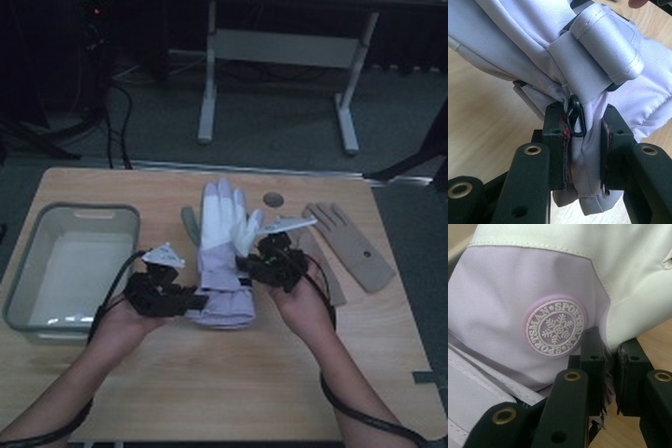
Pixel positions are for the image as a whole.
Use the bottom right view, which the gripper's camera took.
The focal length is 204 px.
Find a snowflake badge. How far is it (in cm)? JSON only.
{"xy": [556, 328], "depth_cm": 8.7}
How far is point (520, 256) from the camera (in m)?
0.070
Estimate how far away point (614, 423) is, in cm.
19.1
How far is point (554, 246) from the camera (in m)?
0.072
